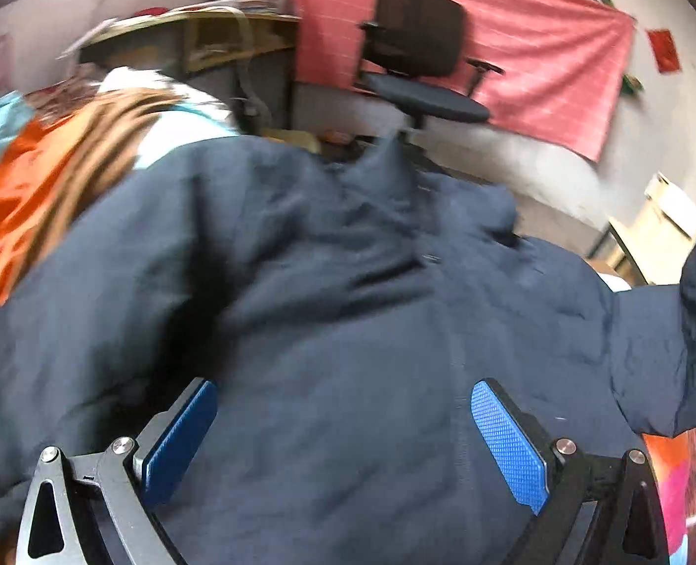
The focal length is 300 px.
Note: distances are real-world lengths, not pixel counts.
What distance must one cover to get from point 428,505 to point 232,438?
4.67 inches

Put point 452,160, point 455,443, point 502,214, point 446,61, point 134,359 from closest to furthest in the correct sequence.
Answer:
point 134,359 → point 455,443 → point 502,214 → point 446,61 → point 452,160

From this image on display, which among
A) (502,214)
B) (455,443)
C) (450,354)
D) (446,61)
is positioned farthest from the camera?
(446,61)

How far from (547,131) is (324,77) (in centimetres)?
127.2

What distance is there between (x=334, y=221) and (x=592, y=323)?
1.052ft

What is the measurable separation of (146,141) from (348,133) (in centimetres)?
151.5

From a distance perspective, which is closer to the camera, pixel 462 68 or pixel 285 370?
pixel 285 370

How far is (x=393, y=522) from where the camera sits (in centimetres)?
12.4

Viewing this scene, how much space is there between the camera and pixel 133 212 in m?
0.167

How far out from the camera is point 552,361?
0.222 m

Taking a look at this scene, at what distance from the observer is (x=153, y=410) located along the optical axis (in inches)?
5.34

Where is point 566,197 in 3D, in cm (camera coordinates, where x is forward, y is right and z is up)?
(157.8, 144.6, 57.7)

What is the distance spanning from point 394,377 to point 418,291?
8.8 cm

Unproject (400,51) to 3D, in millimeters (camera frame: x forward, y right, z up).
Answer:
(1037, 237, 1014)

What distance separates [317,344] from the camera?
19.9cm

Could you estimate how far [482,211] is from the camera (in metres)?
0.344

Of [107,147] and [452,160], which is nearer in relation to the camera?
[107,147]

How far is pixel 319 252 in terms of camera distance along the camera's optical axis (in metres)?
0.235

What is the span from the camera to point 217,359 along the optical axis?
0.173m

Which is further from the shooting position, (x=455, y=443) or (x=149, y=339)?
(x=455, y=443)

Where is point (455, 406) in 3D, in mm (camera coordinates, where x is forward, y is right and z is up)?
(181, 72, -81)

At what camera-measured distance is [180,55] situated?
1.379 feet

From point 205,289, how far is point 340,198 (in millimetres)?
142
